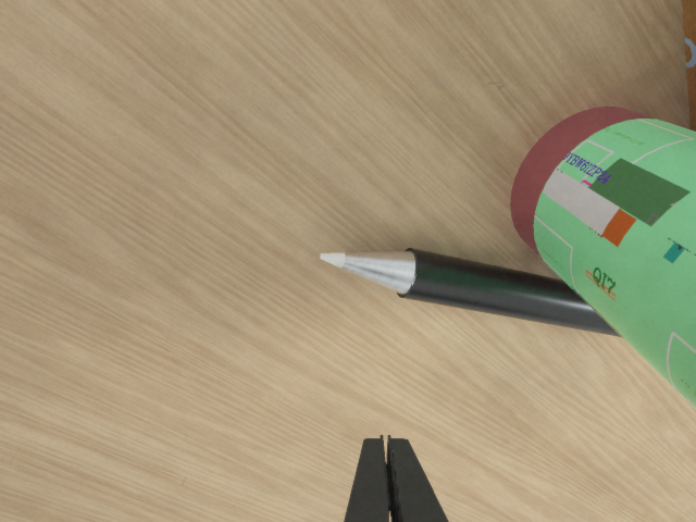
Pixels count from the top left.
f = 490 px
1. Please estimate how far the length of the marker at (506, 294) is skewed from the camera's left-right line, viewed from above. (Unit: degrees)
17 deg
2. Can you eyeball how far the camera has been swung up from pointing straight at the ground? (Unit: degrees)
31 deg
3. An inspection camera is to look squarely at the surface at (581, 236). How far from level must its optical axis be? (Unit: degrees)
0 deg
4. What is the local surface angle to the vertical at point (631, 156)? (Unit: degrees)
0 deg
